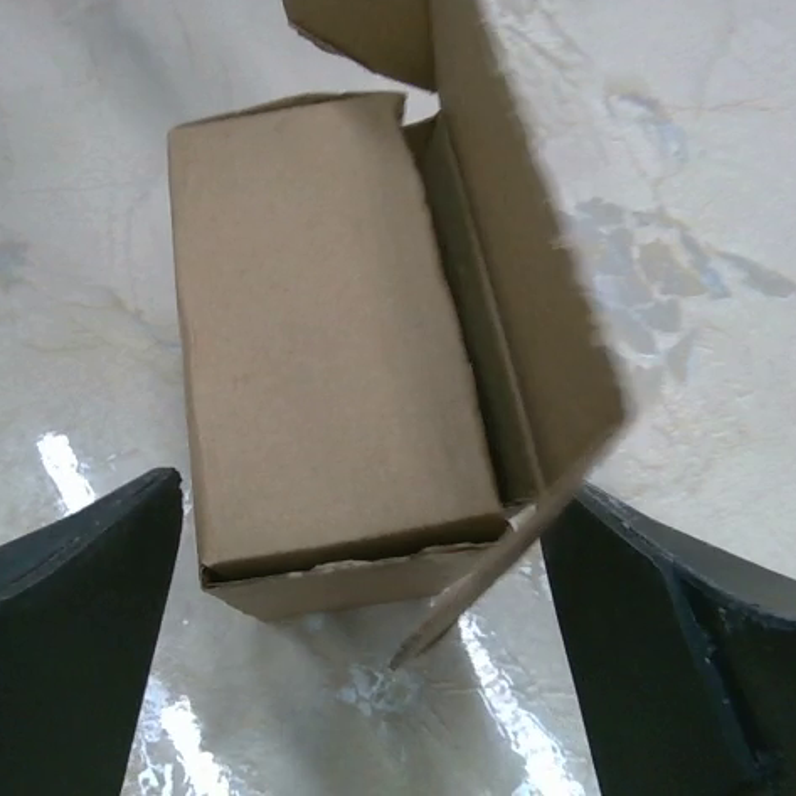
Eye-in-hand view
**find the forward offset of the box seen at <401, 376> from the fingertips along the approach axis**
0.007 m

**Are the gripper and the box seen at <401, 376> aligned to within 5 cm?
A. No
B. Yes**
B

